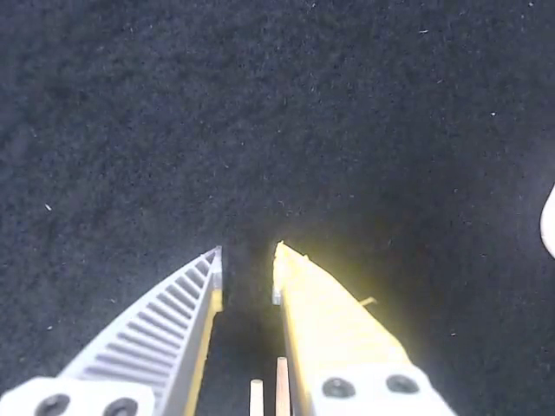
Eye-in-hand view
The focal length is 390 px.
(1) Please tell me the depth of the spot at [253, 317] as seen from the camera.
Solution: 151 millimetres.
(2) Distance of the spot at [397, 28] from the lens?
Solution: 168 millimetres.
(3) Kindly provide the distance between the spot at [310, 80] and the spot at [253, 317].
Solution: 97 millimetres.
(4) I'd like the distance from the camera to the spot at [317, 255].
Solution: 156 millimetres.
